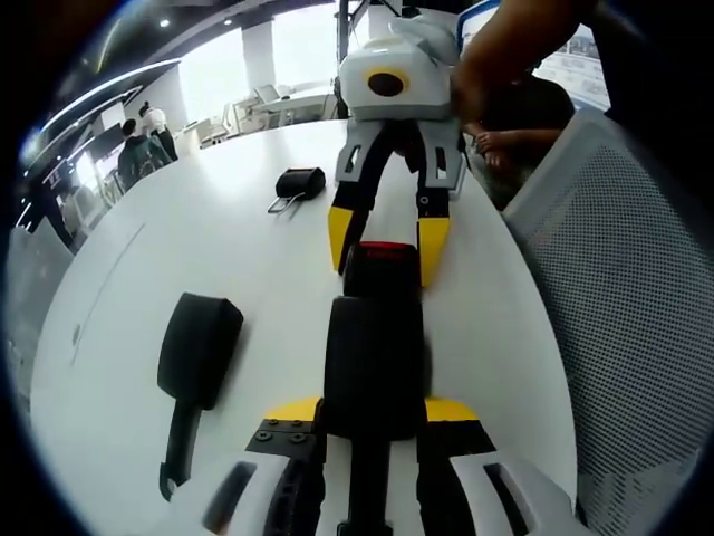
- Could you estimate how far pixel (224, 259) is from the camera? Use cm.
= 19.0
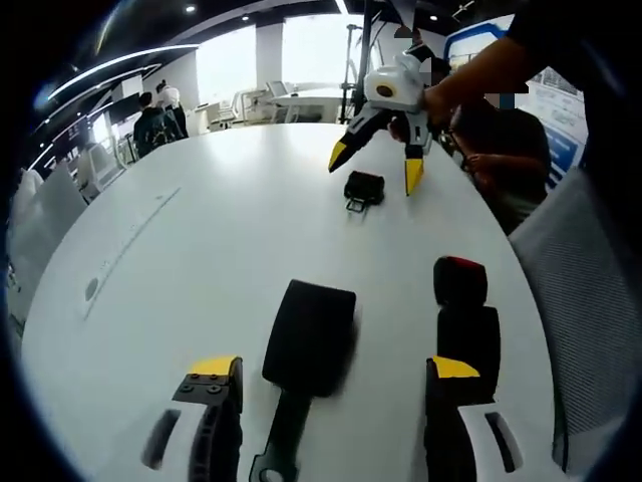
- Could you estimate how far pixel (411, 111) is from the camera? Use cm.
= 22.6
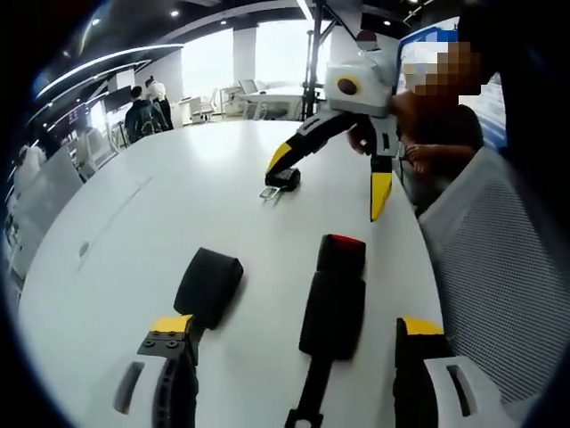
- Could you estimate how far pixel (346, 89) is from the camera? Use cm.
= 16.6
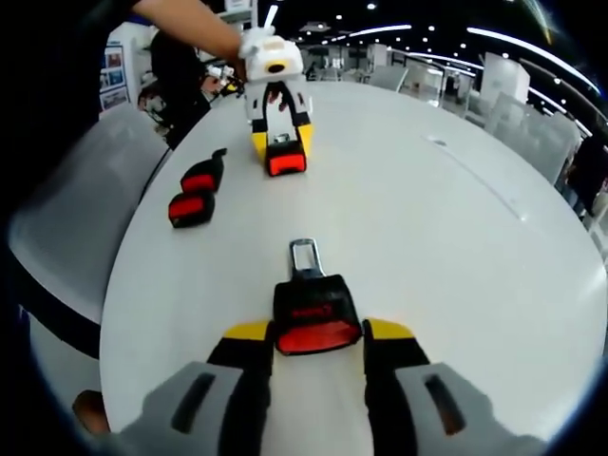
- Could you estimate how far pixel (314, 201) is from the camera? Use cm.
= 22.4
